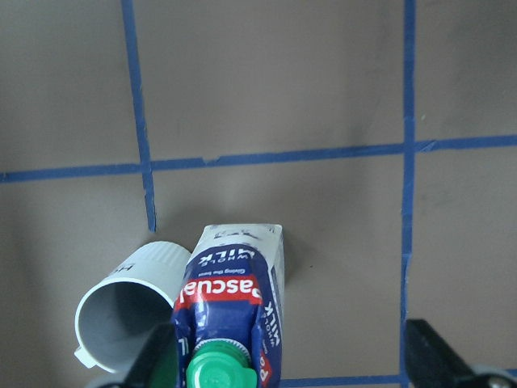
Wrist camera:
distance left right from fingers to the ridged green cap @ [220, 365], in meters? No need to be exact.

0.03 meters left

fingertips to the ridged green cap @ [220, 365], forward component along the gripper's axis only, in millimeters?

14 millimeters

